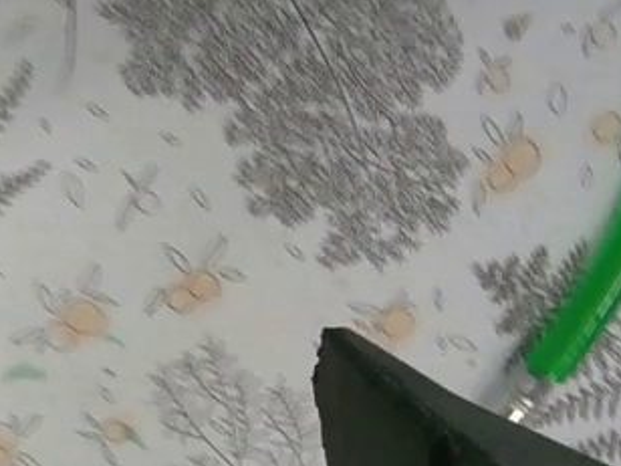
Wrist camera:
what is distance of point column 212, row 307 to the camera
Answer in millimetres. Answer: Its depth is about 261mm.
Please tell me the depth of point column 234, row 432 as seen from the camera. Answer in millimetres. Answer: That's 282mm.
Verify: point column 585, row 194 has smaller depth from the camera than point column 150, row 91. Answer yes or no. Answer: no
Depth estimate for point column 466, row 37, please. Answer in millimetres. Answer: About 243mm.
